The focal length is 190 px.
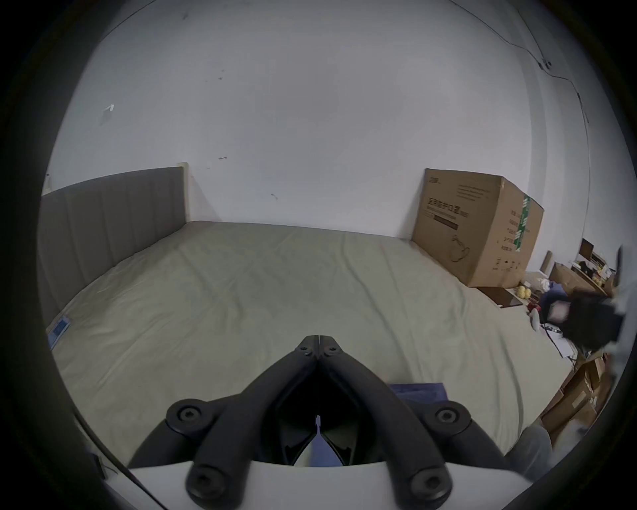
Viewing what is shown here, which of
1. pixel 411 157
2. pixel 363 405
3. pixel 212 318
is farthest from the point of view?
pixel 411 157

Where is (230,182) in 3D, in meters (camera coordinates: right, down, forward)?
(-0.521, -0.430, 0.980)

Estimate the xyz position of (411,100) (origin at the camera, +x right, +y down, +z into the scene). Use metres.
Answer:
(0.562, -0.945, 0.797)

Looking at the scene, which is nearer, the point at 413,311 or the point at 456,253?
the point at 413,311

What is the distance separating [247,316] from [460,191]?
1013mm

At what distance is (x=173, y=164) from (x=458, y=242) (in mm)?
1682

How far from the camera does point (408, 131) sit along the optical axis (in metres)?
0.894

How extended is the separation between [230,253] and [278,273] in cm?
23.8

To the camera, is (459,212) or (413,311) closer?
(413,311)

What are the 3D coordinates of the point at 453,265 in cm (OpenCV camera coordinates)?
(64.8, 4.7, 76.2)

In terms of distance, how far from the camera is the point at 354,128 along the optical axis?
89.3 centimetres

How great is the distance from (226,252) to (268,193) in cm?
50.6

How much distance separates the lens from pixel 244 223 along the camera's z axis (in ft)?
3.416

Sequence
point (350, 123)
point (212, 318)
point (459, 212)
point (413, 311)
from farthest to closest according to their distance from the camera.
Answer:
point (350, 123) → point (459, 212) → point (413, 311) → point (212, 318)

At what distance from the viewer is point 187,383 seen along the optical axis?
213mm

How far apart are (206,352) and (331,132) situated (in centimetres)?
109.8

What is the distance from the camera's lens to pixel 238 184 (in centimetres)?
98.9

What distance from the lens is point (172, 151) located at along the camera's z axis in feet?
2.754

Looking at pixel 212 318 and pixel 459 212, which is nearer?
pixel 212 318

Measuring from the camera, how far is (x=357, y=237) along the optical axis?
1.042 m

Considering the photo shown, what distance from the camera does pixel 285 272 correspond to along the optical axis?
592 millimetres

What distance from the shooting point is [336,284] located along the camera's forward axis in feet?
1.847

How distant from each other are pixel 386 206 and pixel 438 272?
532 millimetres
